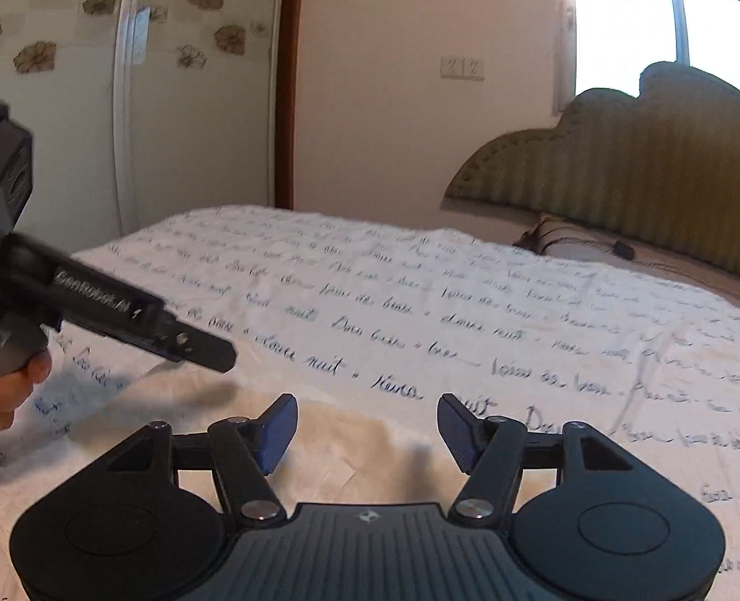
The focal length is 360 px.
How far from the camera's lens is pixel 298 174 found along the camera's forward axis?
1665 mm

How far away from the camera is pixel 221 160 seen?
4.273 feet

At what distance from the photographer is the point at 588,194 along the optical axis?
45.60 inches

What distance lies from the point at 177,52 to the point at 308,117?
72.6 cm

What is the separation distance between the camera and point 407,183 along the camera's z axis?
4.848 ft

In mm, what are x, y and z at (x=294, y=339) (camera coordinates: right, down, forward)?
(-74, 37, 352)

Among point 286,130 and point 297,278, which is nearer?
point 297,278

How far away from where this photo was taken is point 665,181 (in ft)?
3.249

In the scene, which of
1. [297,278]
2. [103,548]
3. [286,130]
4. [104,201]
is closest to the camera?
[103,548]

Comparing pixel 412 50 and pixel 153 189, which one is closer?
pixel 153 189

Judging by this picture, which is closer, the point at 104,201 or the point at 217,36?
the point at 104,201

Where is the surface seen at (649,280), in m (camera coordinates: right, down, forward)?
(0.551, -0.047, 0.566)

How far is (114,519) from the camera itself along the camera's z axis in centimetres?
4.3

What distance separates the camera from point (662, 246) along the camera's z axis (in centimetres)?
108.7

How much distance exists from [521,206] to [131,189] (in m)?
1.369

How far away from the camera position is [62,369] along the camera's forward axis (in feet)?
0.889

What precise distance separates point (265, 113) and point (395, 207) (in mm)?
746

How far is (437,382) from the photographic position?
303 mm

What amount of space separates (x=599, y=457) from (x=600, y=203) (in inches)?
55.63

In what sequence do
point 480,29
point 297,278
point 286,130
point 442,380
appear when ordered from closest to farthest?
point 442,380, point 297,278, point 480,29, point 286,130

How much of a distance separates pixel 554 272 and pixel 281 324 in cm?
46.1

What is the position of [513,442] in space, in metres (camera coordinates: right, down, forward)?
(0.035, 0.034, 0.079)

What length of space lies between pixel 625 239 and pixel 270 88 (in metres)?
1.631
